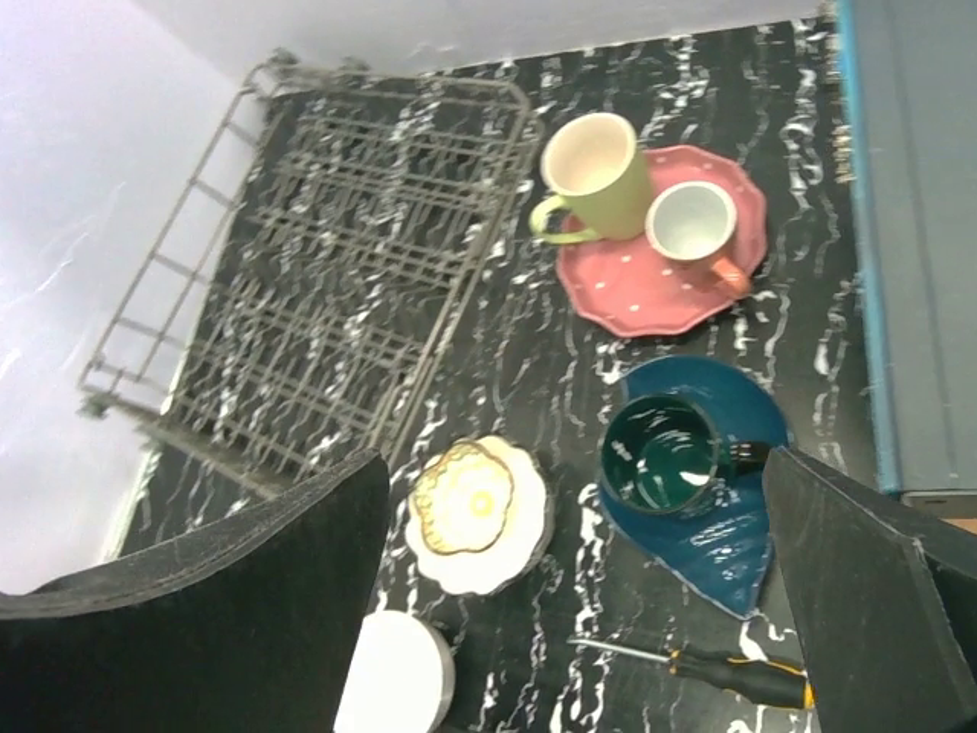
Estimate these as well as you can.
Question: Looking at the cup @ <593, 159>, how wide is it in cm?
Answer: ~9.0 centimeters.

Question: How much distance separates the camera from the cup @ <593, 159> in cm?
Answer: ~56.9 centimeters.

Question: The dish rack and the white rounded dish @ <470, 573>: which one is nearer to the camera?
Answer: The white rounded dish.

